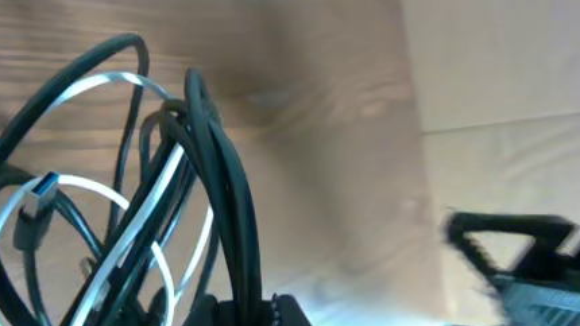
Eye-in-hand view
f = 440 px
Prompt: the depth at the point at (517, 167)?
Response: approximately 83.6 centimetres

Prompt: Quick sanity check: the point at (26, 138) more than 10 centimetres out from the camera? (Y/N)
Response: Y

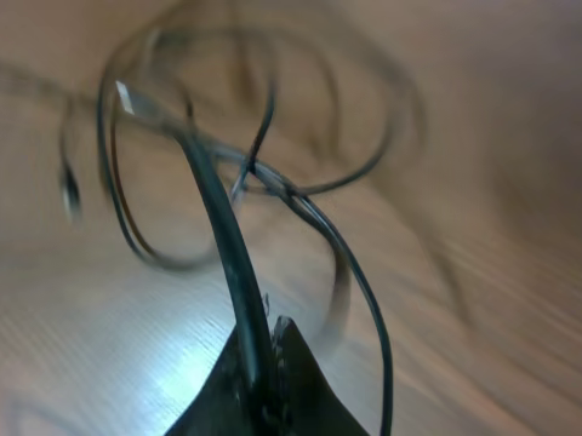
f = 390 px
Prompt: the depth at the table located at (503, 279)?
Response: approximately 25.3 centimetres

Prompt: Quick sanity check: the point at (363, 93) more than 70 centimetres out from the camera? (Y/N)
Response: N

